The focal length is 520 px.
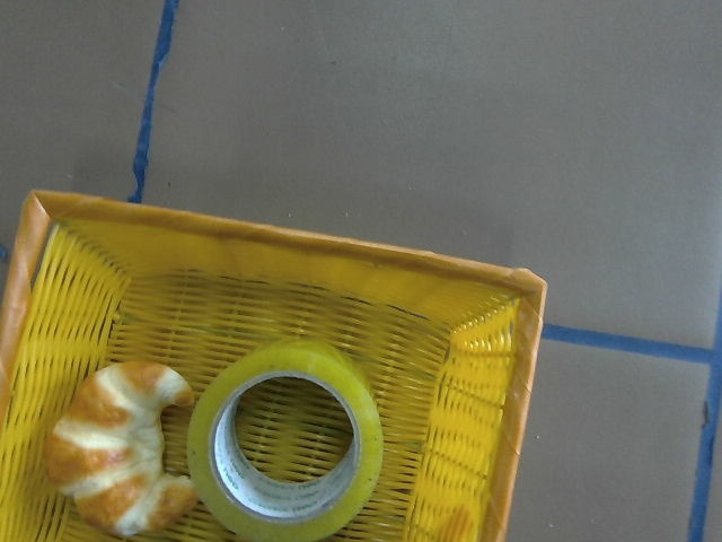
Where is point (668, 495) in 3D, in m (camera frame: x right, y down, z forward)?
(0.201, 0.148, 0.341)

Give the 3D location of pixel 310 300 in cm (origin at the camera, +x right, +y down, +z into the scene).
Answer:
(-3.3, 2.0, 33.7)

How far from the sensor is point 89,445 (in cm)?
29.0

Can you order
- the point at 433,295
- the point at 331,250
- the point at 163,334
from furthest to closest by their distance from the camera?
the point at 163,334 > the point at 433,295 > the point at 331,250

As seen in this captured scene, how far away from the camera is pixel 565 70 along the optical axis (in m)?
0.35

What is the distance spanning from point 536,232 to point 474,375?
108 mm

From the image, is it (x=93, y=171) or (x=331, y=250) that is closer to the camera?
(x=331, y=250)

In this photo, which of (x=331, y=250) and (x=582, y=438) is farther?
(x=582, y=438)

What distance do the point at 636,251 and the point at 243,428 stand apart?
11.15 inches

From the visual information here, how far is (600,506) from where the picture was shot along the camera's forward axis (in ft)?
1.11

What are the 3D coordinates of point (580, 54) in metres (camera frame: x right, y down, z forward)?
(0.148, -0.145, 0.353)

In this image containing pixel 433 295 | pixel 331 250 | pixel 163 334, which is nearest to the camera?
pixel 331 250

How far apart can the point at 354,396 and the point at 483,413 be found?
0.248ft

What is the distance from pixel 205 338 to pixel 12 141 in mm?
189

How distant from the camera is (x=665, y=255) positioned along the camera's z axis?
347mm

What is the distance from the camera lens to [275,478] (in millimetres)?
333

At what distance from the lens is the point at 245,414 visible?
13.13 inches

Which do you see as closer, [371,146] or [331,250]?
[331,250]

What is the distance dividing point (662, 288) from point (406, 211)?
178 millimetres

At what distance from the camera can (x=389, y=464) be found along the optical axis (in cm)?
33.4

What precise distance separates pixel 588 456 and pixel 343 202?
0.23 metres

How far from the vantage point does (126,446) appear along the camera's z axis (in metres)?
0.30

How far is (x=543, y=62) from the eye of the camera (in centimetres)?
35.3
